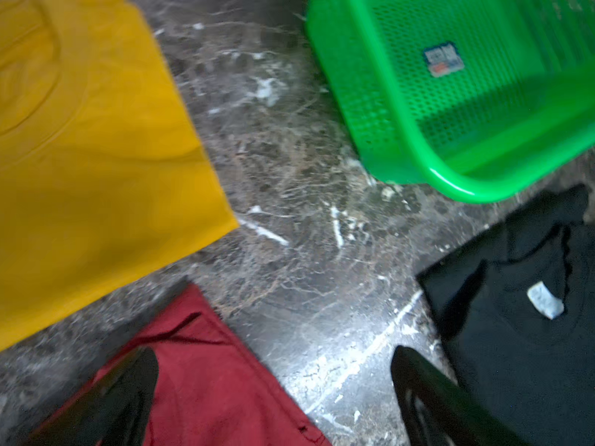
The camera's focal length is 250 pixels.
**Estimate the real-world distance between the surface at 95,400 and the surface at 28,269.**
~154mm

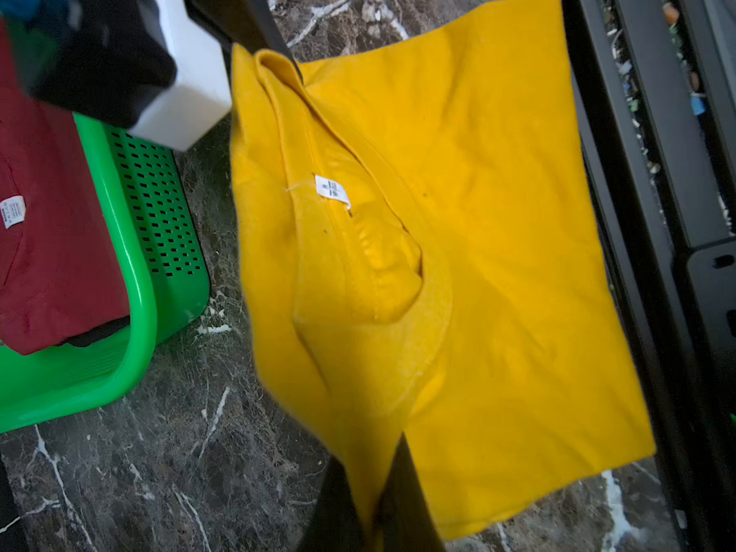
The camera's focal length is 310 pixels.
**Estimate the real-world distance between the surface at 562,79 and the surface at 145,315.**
~293mm

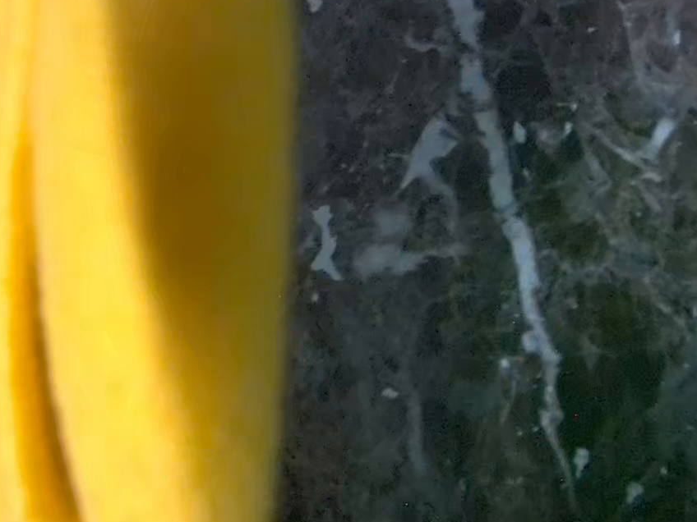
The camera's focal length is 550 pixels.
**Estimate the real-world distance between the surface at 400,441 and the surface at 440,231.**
~50mm

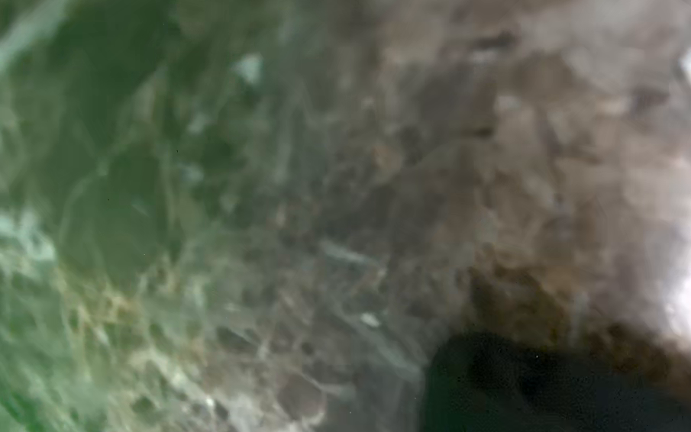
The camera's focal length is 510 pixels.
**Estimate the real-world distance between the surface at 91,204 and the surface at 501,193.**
~82mm

